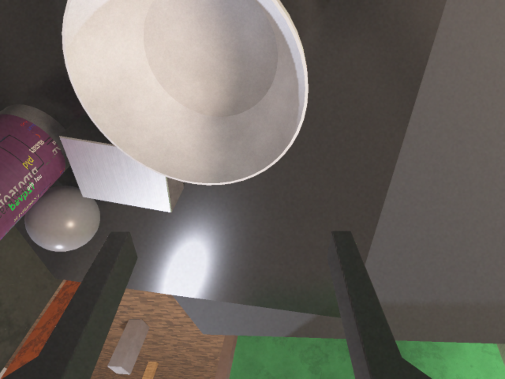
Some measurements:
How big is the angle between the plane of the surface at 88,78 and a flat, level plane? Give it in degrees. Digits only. 79
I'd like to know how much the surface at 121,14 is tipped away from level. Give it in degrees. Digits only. 63
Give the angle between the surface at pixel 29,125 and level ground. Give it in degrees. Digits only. 89
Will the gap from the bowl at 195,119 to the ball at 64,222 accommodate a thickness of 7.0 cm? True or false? true
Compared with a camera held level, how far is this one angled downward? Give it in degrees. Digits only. 47
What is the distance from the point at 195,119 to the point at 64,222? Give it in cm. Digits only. 14.1
